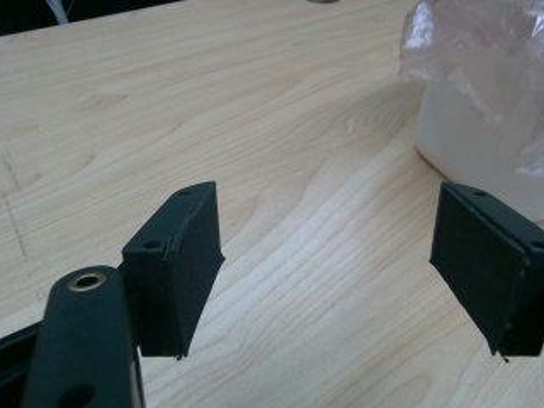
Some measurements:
1. How far apart are pixel x=226, y=374 and pixel x=206, y=39 in real space, point to point? I need it in metres. Round it. Digits only.
0.33
2. Which one is farther, camera-wise: pixel x=383, y=393 or pixel x=471, y=131?
pixel x=471, y=131
3. What's the camera-distance offset of pixel x=206, y=39 beyond pixel x=514, y=267? I need it in metres. Round it. Digits only.
0.31
4. What is the true 3D distance from pixel x=199, y=167 to pixel x=514, y=267? I need it in metres. Round it. Digits only.
0.20
5. How far away does pixel x=226, y=374 sit from the point where this was shot? I need it in metres. Round it. Digits only.
0.15
6. Based on this photo, what's the distance between pixel x=157, y=63 and pixel x=471, y=131? I need it in metres. Round it. Digits only.
0.28
